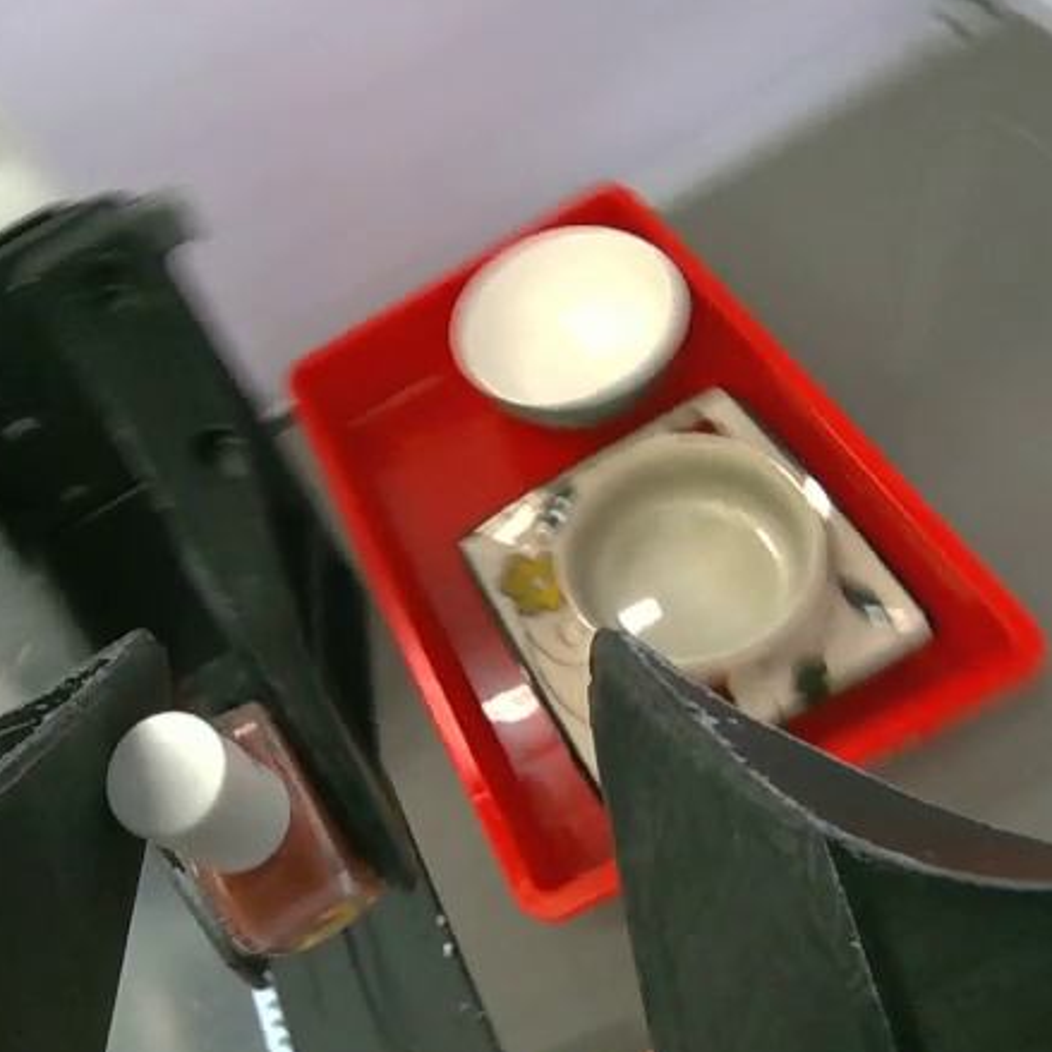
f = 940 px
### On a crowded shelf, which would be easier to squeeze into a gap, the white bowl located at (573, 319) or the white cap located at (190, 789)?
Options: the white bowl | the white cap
the white cap

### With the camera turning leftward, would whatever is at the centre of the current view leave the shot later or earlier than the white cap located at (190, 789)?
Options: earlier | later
earlier

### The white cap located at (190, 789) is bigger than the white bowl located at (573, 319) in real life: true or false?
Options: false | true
false

